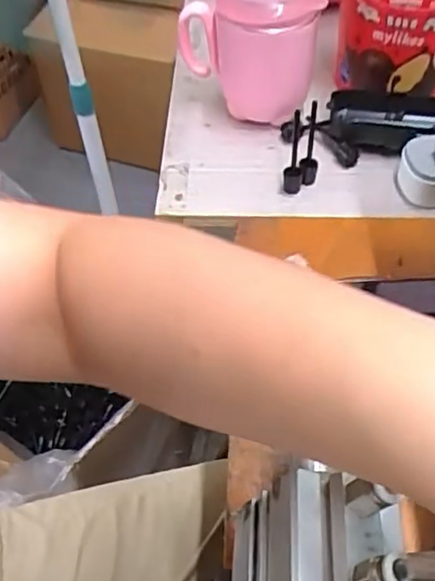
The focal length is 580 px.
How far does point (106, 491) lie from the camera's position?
46.8 centimetres

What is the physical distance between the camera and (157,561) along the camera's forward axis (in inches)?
15.96

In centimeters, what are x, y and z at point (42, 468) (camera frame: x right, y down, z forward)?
(-21.1, 21.8, 67.9)

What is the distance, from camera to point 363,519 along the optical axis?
197 mm

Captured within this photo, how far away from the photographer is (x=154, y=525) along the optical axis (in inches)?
16.84

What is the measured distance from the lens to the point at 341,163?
500mm

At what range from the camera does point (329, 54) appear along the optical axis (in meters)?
0.594

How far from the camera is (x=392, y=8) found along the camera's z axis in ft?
1.579

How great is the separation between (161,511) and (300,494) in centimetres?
27.1

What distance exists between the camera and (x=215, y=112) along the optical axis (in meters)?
0.559

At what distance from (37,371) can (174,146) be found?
327 millimetres

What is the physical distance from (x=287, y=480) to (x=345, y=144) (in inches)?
13.61

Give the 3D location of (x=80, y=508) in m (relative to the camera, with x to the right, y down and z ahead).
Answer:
(-0.111, 0.176, 0.445)

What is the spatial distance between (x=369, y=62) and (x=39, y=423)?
2.439 ft

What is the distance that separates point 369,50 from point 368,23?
2.0cm

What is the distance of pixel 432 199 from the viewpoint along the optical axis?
458 mm

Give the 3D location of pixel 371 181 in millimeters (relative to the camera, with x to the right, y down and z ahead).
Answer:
(125, -81, 487)

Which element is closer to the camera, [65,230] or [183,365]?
[183,365]

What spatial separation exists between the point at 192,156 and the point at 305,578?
405 millimetres
